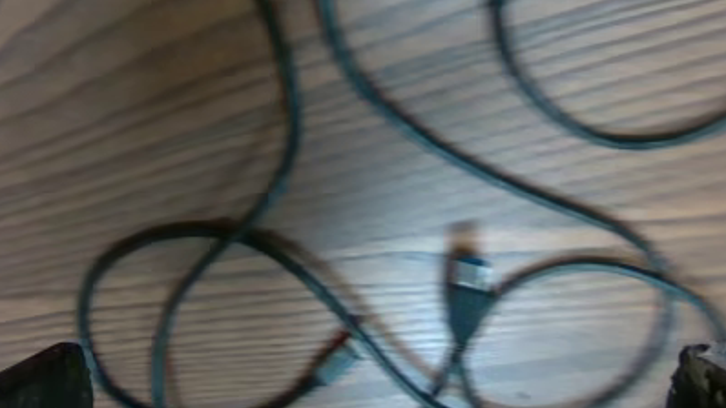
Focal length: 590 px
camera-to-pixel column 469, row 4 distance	20.0 cm
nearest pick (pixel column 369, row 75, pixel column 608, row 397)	pixel column 369, row 75
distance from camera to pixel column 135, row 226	23.8 cm
